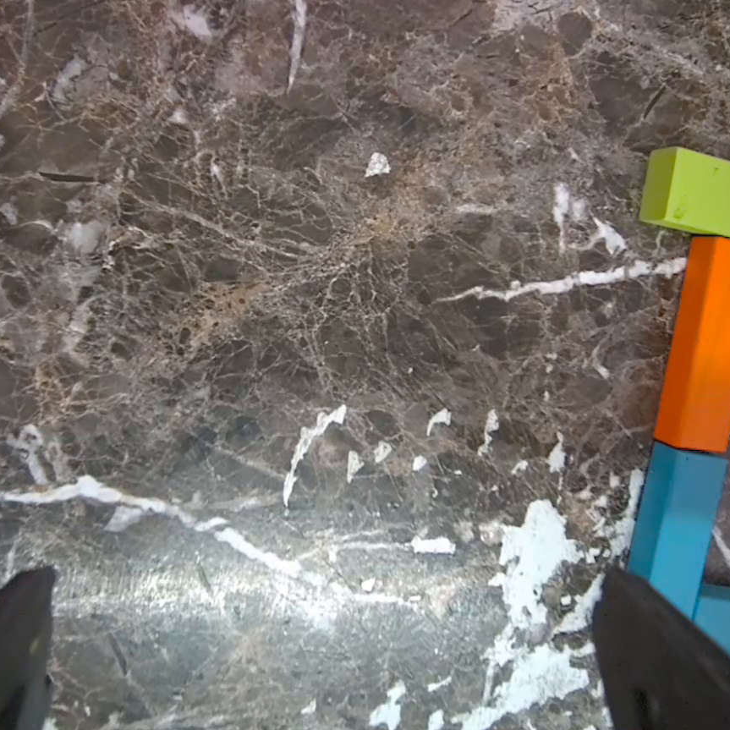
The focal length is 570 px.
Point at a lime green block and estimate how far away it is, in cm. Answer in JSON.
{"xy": [707, 194], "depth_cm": 24.6}
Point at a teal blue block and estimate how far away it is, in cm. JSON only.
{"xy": [684, 483], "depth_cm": 25.6}
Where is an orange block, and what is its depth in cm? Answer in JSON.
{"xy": [724, 265], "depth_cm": 25.1}
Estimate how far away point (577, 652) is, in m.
0.27
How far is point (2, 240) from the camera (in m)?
0.19
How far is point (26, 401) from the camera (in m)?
0.20
